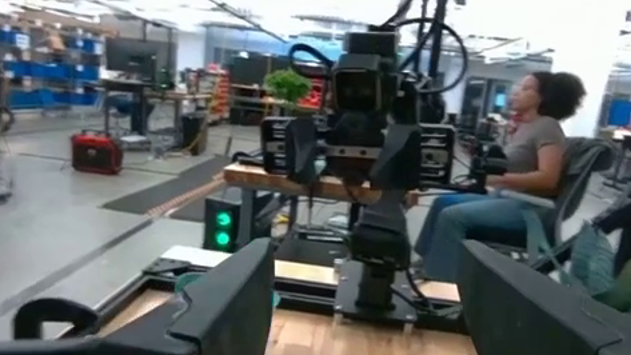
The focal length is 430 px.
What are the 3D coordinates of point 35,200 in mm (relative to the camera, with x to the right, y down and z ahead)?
(-2252, 190, 3568)

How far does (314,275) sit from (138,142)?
5.055 m

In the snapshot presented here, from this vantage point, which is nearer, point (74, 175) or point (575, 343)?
point (575, 343)

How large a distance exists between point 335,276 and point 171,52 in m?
5.104

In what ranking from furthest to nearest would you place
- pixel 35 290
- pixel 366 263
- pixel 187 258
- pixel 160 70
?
1. pixel 160 70
2. pixel 35 290
3. pixel 187 258
4. pixel 366 263

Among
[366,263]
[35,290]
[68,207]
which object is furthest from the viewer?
[68,207]

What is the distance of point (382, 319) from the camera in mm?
635

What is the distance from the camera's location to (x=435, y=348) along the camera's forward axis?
1.952 feet

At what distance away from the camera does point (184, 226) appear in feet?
10.903

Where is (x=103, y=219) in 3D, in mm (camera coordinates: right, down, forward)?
(-1580, 316, 3292)

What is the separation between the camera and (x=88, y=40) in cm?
521.4

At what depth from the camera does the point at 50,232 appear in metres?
2.958

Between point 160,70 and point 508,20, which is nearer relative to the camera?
point 508,20

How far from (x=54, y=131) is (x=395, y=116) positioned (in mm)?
6503

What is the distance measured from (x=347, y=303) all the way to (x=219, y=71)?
5048 mm

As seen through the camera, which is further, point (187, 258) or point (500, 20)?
point (500, 20)

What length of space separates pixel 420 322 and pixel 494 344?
60.4cm

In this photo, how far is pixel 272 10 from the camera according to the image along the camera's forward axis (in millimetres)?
5095

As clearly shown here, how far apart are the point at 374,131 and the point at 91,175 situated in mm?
4612

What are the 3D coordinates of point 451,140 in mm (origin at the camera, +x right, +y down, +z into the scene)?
(129, -35, 404)

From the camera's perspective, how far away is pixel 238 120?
547.6cm

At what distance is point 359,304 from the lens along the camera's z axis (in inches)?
25.85

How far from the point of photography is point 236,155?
1944 mm
